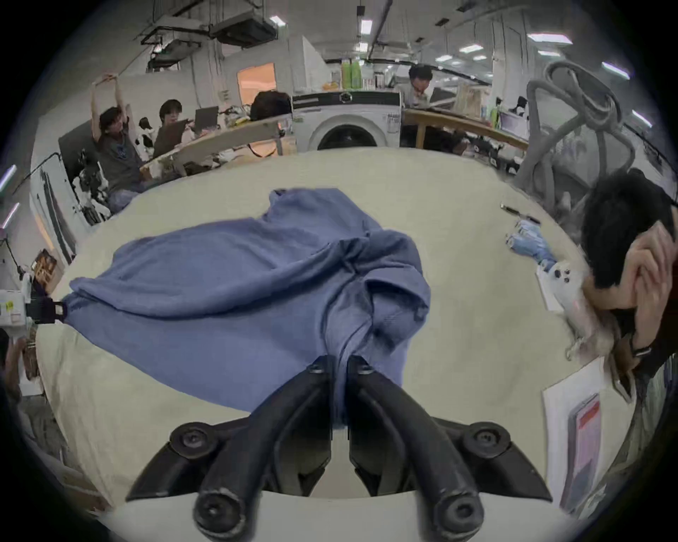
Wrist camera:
the point at column 335, row 156 observed depth:
25.4 inches
3D dist the point at column 360, row 113 to the point at column 304, row 191:
35.0 inches
depth order the point at column 208, row 363 vs the point at column 304, row 191 - farther:
the point at column 304, row 191
the point at column 360, row 113 vs the point at column 492, row 296 closest:
the point at column 492, row 296
the point at column 223, row 241 depth from viewpoint:
11.0 inches
distance from camera to the point at column 329, row 194:
12.5 inches
distance between the point at column 208, row 363 and the point at column 329, row 194:
11.5 inches
